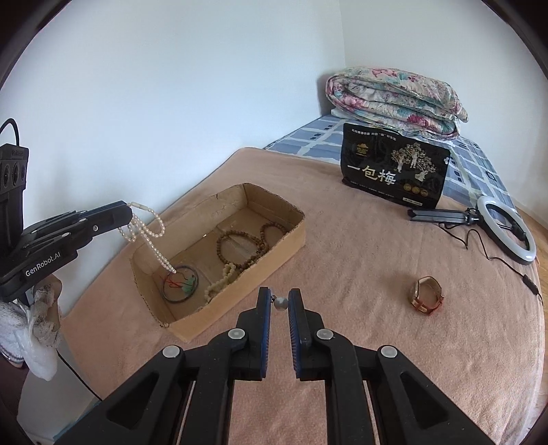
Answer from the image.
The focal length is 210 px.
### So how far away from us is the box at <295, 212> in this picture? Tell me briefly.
Depth: 0.329 m.

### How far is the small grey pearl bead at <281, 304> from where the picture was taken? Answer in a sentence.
It's roughly 0.112 m from the lens.

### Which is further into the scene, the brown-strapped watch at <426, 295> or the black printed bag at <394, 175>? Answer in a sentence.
The black printed bag, it's more distant.

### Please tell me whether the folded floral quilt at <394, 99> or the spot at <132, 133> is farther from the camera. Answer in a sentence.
The folded floral quilt at <394, 99> is the more distant one.

